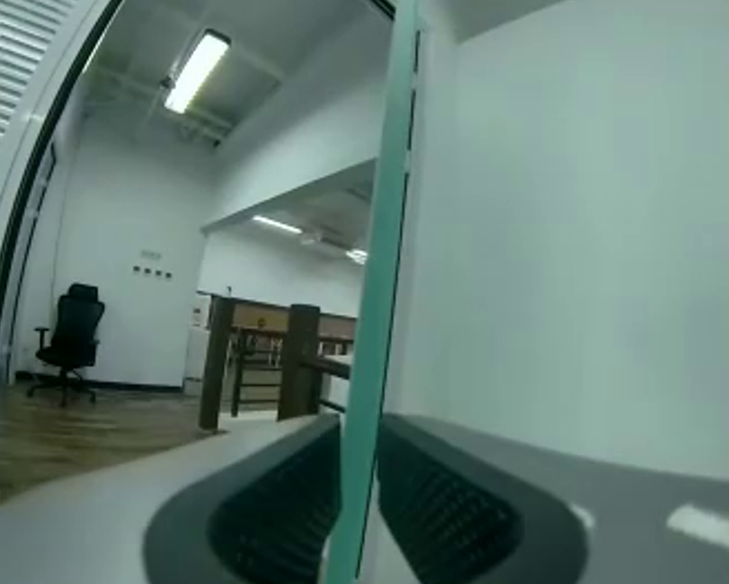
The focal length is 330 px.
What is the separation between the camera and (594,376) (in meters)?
0.733

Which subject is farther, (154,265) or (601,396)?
(154,265)

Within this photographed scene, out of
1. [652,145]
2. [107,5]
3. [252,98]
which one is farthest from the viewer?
[252,98]

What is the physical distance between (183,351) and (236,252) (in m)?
1.277

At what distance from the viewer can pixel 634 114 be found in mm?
710

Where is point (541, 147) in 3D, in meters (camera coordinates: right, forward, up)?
(0.544, 0.896, 0.432)

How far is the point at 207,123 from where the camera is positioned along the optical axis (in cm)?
327.0

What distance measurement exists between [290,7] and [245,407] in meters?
3.466

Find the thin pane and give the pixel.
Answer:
[398,134]

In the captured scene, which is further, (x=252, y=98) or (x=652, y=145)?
(x=252, y=98)

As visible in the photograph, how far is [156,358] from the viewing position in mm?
3190

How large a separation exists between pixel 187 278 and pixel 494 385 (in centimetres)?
345.0

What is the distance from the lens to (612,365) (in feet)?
2.325

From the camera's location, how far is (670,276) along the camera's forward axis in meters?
0.635

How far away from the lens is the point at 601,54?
77.4cm

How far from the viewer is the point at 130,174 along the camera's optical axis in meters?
2.943

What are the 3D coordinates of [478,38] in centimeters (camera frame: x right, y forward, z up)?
(46.8, 108.9, 101.1)

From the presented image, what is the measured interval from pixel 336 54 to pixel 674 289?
8.427ft
